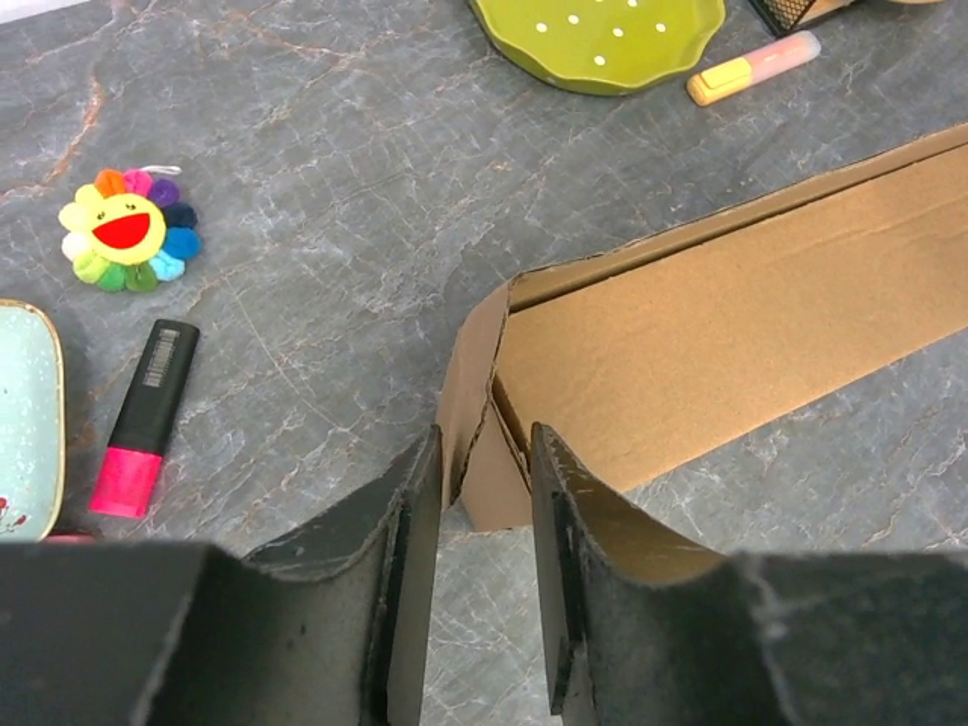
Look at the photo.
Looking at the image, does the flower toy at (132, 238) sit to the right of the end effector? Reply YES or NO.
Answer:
NO
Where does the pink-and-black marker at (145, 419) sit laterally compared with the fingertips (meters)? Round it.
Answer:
0.18 m left.
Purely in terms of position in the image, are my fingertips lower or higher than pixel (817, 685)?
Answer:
In the image, the fingertips appear higher than pixel (817, 685).
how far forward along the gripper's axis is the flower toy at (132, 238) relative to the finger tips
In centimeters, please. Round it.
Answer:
Still 18 cm.
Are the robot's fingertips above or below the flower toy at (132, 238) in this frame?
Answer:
In the frame, the robot's fingertips are below the flower toy at (132, 238).
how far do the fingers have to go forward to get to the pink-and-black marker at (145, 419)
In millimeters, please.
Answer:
The pink-and-black marker at (145, 419): 93 mm.
